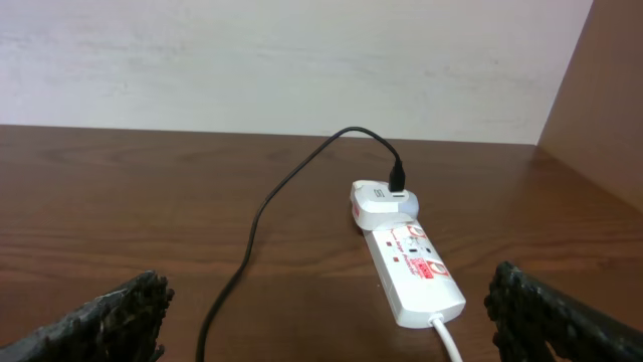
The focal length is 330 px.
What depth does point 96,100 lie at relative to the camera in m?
0.546

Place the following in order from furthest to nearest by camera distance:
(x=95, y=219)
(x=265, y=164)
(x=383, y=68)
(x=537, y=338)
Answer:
(x=383, y=68) → (x=265, y=164) → (x=95, y=219) → (x=537, y=338)

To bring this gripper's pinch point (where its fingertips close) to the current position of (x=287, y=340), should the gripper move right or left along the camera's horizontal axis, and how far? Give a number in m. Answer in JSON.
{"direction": "left", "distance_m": 0.025}

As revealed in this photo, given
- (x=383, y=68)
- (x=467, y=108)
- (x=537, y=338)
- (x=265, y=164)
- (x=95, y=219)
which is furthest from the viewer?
(x=467, y=108)

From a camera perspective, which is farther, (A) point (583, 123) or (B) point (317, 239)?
(A) point (583, 123)

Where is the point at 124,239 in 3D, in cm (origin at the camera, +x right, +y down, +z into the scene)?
(-20.7, 6.4, 34.4)

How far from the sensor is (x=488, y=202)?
47.9 cm

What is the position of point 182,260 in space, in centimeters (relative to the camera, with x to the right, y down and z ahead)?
(-13.7, 8.2, 32.6)

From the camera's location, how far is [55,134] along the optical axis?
0.540m

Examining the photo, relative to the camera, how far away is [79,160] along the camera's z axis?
0.476 m

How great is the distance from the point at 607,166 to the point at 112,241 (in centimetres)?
74.4

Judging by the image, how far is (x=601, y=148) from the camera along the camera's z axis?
560 mm

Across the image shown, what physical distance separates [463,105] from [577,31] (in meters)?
0.232

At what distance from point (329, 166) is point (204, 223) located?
22.5 cm

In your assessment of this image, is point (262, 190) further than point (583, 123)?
No

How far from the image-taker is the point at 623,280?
1.181 ft

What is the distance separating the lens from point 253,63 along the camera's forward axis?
1.804 ft

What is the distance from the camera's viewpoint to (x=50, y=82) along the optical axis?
52.5cm

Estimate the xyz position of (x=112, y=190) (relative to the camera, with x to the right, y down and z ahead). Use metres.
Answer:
(-0.268, 0.014, 0.419)

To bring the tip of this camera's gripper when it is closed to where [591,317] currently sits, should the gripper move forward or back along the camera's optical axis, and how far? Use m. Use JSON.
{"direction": "back", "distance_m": 0.032}

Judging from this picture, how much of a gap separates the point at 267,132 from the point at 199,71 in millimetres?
155

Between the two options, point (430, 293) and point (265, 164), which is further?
point (265, 164)

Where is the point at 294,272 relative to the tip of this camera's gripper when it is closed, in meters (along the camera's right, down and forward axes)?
(-0.024, 0.058, 0.233)

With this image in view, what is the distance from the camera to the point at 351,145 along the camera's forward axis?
2.004 ft

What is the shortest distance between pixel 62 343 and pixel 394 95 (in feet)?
1.998

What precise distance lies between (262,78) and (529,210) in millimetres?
469

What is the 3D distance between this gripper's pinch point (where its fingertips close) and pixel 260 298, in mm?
222
